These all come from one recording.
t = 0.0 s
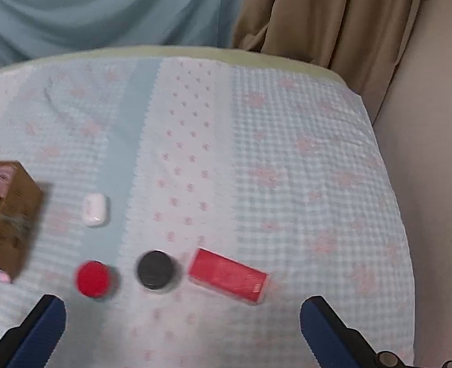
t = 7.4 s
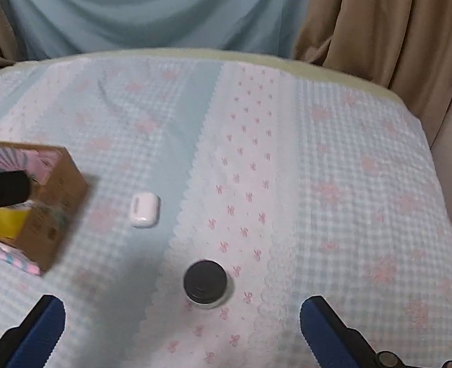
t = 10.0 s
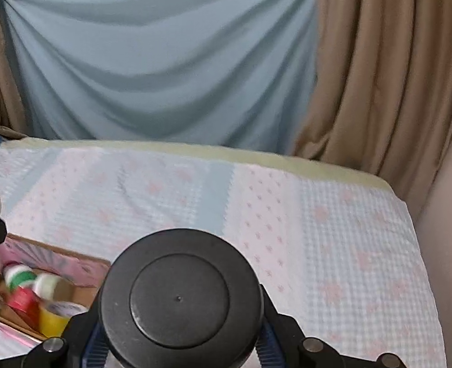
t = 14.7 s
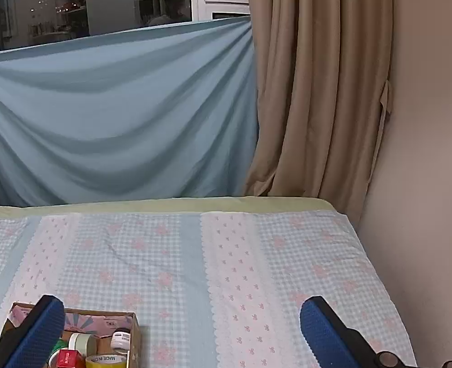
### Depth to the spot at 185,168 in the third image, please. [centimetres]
72.5 centimeters

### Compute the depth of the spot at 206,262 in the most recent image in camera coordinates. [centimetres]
70.7 centimeters

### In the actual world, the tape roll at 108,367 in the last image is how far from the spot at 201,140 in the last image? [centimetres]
86.6 centimeters

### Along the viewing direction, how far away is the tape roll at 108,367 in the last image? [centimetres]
38.0 centimeters

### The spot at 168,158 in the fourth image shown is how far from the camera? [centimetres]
109.9 centimeters

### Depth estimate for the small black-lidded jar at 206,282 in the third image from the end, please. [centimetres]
29.1 centimeters

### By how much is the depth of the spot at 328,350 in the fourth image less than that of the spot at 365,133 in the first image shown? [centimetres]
48.0 centimeters

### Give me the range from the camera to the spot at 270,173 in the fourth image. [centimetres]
98.5 centimeters

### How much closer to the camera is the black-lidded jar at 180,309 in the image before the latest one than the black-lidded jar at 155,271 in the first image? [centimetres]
25.2 centimeters

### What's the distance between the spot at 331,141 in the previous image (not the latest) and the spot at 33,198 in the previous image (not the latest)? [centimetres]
84.6 centimeters

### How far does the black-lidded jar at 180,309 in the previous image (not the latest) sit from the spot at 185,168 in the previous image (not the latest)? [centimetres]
66.0 centimeters

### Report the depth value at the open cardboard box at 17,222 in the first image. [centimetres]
32.8 centimeters

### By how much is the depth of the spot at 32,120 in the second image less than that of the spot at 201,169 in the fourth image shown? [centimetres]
60.4 centimeters

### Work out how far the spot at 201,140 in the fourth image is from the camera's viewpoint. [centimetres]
108.8 centimeters

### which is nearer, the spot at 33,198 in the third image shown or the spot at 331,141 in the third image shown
the spot at 33,198 in the third image shown

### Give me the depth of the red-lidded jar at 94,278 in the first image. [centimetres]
31.7 centimeters

